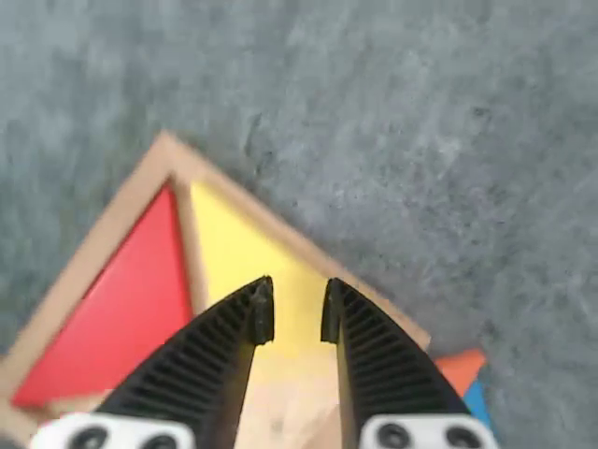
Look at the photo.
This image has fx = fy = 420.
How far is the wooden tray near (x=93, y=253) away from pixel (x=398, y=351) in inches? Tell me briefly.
The real-world distance between the wooden tray near (x=93, y=253) and pixel (x=398, y=351) is approximately 4.3 inches.
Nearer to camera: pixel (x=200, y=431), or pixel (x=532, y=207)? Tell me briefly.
Checking pixel (x=200, y=431) against pixel (x=532, y=207), the one with less depth is pixel (x=200, y=431).
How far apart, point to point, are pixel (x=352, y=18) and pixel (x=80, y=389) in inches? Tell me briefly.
distance from pixel (x=352, y=18) to pixel (x=80, y=389) is roughly 6.5 inches
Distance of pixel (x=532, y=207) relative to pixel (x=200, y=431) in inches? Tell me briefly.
Pixel (x=532, y=207) lies at a distance from pixel (x=200, y=431) of about 5.7 inches.
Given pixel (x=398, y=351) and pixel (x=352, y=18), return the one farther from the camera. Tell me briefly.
Of the pair pixel (x=398, y=351) and pixel (x=352, y=18), the one farther out is pixel (x=352, y=18).
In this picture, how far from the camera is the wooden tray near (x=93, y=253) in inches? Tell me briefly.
From the lens, the wooden tray near (x=93, y=253) is about 5.8 inches away.
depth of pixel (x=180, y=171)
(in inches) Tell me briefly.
The range from the camera to pixel (x=180, y=171) is 5.7 inches.
